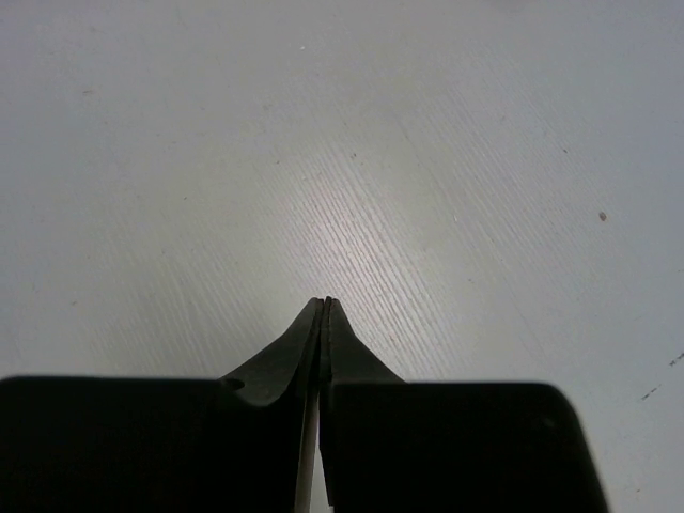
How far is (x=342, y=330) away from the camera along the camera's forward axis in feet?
0.366

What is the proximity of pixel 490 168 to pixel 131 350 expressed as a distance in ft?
0.888

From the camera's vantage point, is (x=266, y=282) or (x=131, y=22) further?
(x=131, y=22)

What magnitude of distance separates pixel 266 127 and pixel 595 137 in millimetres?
245

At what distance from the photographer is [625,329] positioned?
290mm

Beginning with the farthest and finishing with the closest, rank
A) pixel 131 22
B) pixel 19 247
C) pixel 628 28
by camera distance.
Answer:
pixel 628 28
pixel 131 22
pixel 19 247

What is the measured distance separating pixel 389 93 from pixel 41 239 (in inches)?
10.04

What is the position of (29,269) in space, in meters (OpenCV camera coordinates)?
(-0.198, 0.004, 0.262)

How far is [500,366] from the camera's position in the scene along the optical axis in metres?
0.278

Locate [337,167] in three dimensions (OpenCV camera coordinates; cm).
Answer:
(-0.4, -6.6, 29.1)

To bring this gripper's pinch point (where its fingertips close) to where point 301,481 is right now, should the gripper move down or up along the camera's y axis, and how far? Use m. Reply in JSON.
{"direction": "down", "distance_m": 0.024}

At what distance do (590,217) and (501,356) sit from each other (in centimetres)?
12.3

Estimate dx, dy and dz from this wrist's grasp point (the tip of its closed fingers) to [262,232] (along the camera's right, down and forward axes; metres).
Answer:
(-0.047, -0.037, 0.129)

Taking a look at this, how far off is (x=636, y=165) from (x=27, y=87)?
0.439 metres

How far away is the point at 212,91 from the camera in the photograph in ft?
0.957

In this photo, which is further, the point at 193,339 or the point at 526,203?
the point at 526,203

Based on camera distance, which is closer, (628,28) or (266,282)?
(266,282)

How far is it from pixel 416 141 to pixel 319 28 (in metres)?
0.112

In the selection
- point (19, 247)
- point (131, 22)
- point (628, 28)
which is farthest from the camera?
point (628, 28)

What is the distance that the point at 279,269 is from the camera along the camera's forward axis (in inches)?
10.85

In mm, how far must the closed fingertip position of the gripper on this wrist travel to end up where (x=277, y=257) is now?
134

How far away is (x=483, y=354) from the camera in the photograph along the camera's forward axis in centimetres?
27.8

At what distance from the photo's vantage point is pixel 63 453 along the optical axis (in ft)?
0.099

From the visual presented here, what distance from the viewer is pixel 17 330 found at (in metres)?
0.255

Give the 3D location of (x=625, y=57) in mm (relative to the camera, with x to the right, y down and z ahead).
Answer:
(224, -163, 327)

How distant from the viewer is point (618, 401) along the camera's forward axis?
28.1 centimetres

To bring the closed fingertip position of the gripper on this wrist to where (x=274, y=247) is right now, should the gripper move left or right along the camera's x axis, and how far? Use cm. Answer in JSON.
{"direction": "left", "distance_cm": 3.9}
